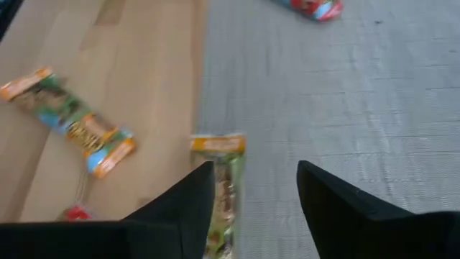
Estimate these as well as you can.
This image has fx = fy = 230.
You point straight at the green-orange bar @ column 224, row 188 after moving 1.7 centimeters to the left and 3.9 centimeters down.
Measured from the camera, the green-orange bar @ column 224, row 188 is 16.1 centimeters away.
